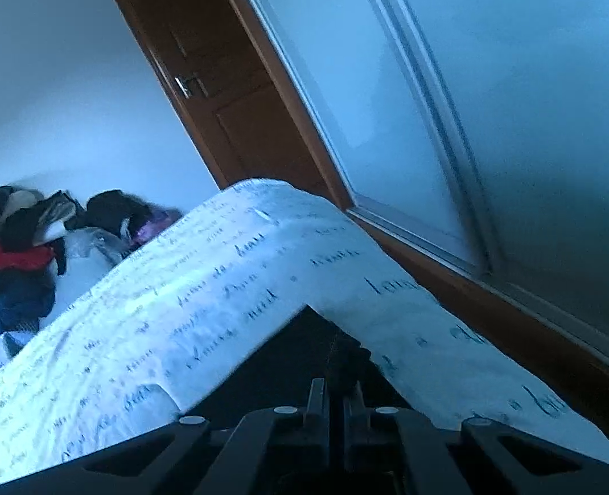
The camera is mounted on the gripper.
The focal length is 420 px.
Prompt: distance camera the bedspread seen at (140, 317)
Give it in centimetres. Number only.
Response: 41.5

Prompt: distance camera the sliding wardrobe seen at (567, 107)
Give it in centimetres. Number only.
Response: 40.5

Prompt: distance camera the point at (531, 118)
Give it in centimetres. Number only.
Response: 47.1

